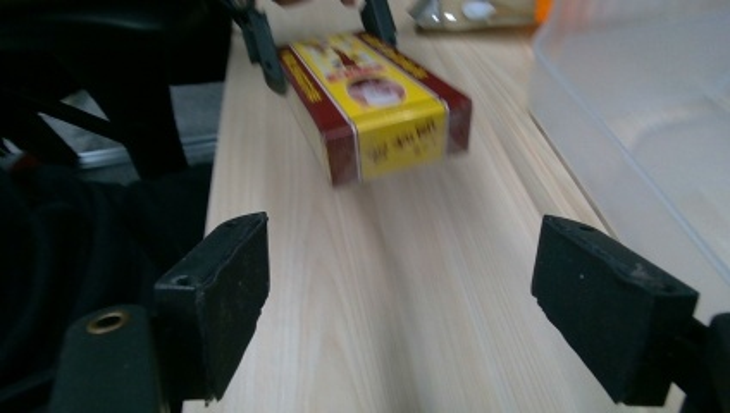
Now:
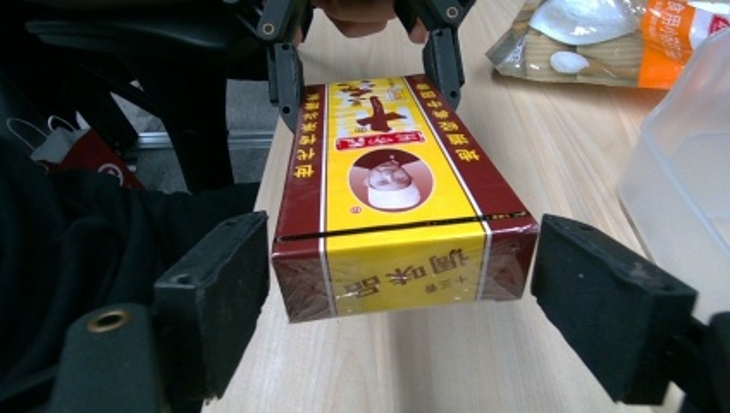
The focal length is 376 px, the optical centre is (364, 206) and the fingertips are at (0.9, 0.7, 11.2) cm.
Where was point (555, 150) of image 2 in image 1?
[474, 83]
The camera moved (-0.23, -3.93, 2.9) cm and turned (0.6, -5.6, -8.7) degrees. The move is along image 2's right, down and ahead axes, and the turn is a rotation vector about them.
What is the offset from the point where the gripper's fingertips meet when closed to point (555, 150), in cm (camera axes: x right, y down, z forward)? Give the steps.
Match in image 1: (474, 83)
Lens distortion: small
Without the rotation = (474, 83) rotated by (-0.6, 5.6, 8.7) degrees = (533, 104)
Disparity in y = 104 - 150 = -46 px
Pixels from centre = 104 - 206 = -102 px
Depth = (focal length × move down - pixels from centre × move ahead) / disparity = (376 × (-3.93) - (-102) × 2.9) / (-46) = (-1477.68 - (-295.8)) / (-46) = -1181.88 / (-46) = 25.7 cm
Right of the camera = (x - centre x) × depth / focal length = (555 - 364) × 25.7 / 376 = 13.1 cm
Down from the camera = (y - centre y) × depth / focal length = (150 - 206) × 25.7 / 376 = -3.8 cm
From the fingertips = (right, down, depth) - fingertips = (13.1, -3.8, 25.7) - (0.9, 0.7, 11.2) = (12.2, -4.5, 14.5) cm
Between the fingers? no
